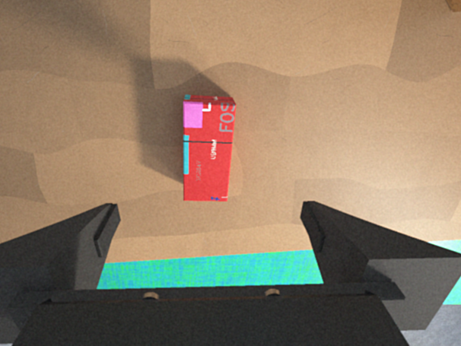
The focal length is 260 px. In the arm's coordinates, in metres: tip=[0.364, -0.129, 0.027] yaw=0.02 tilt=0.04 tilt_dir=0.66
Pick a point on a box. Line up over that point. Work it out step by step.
Box: pixel (207, 147)
Going straight down, the gripper lands at: (209, 171)
Error right in the picture: about -0.001 m
Error up in the picture: about 0.016 m
Picture right, in the arm's axes = (cos(yaw), sin(yaw)) = (cos(0.02), sin(0.02)) = (1.000, 0.020)
Picture up, in the arm's axes = (-sin(yaw), cos(yaw)) = (-0.020, 1.000)
Move = error right * picture right + error up * picture up = -0.001 * (1.000, 0.020) + 0.016 * (-0.020, 1.000) = (-0.001, 0.016) m
Goal = tip + move = (0.364, -0.129) + (-0.001, 0.016) = (0.363, -0.113) m
Length of the move = sqrt((-0.001)^2 + 0.016^2) = 0.016 m
Lined up before moving (within 0.02 m)? 0.016 < 0.02, so yes
